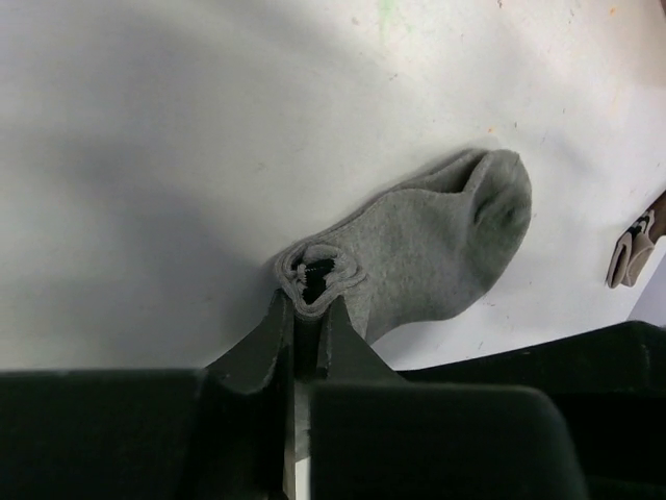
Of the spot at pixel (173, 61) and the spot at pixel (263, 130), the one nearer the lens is the spot at pixel (173, 61).
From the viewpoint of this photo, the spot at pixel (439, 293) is 21.1 centimetres away.
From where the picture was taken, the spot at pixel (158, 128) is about 10.9 centimetres away.
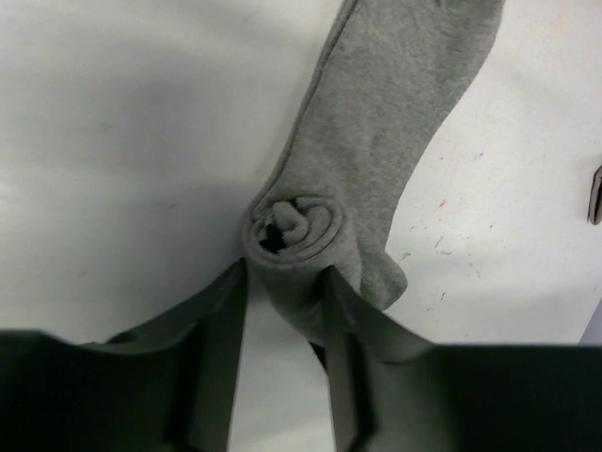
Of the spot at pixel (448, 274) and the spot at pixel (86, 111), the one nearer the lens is the spot at pixel (86, 111).
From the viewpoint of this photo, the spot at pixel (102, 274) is 12.5 centimetres away.
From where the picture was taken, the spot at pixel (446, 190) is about 22.1 centimetres away.
